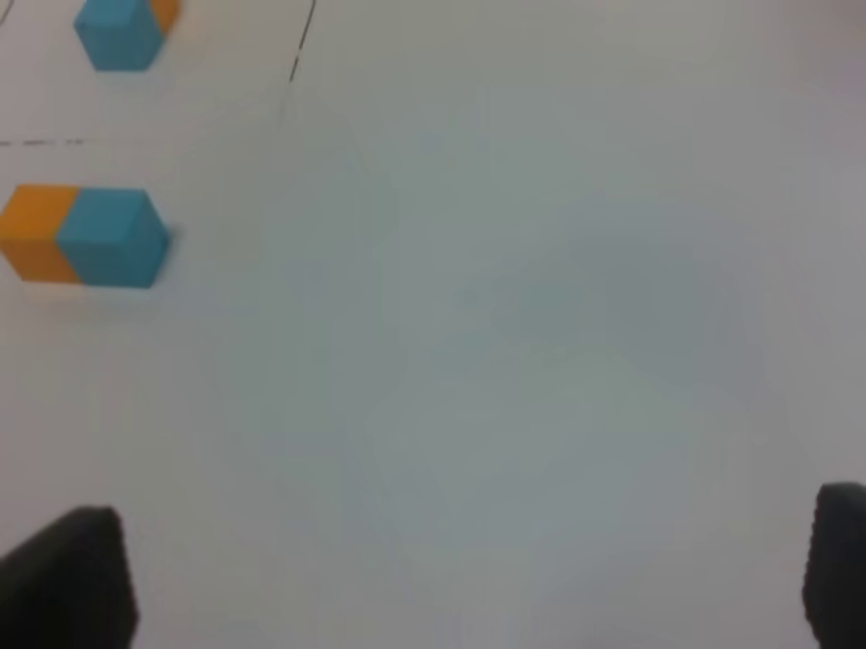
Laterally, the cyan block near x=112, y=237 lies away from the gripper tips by 164 mm left.
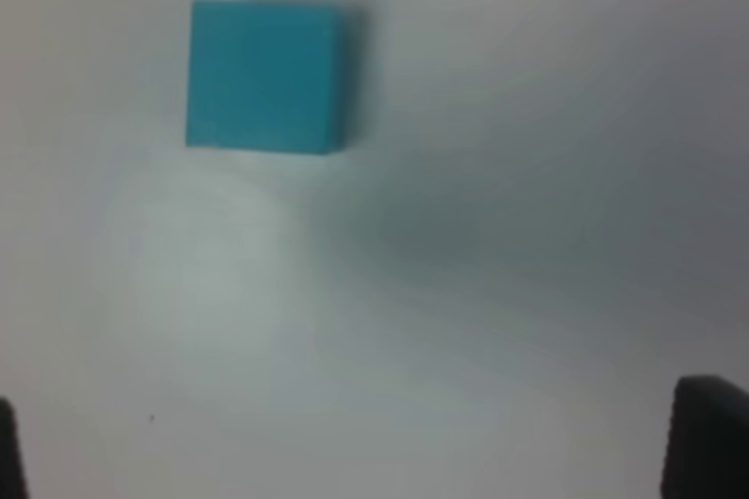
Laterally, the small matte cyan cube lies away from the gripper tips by 10 mm left.
